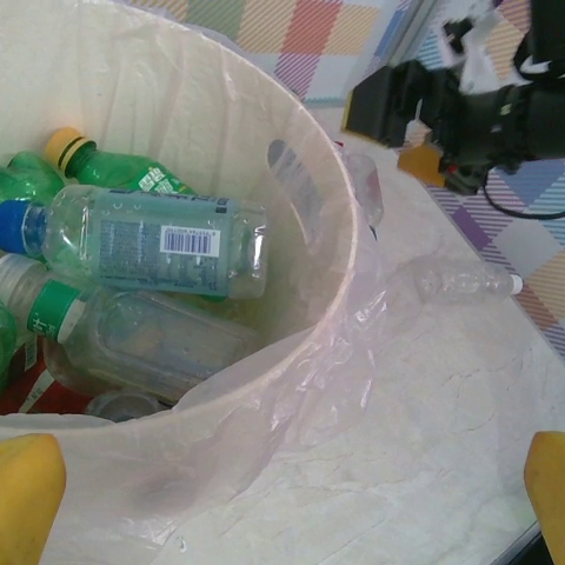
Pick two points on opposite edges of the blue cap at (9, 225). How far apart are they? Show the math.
True size ≈ 3.0 cm
Edge pixels: (8, 252), (11, 200)
Apparent size = √((11 - 8)² + (252 - 200)²) = 52 px
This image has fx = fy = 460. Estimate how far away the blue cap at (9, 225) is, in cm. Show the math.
Distance from the camera = focal length × true size / apparent size = 460 × 3.0 / 52 = 26.5 cm
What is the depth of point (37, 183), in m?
0.305
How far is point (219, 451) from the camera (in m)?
0.157
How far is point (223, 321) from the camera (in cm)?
29.3
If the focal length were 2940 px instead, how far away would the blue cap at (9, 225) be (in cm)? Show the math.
Distance from the camera = focal length × true size / apparent size = 2940 × 3.0 / 52 = 169.6 cm
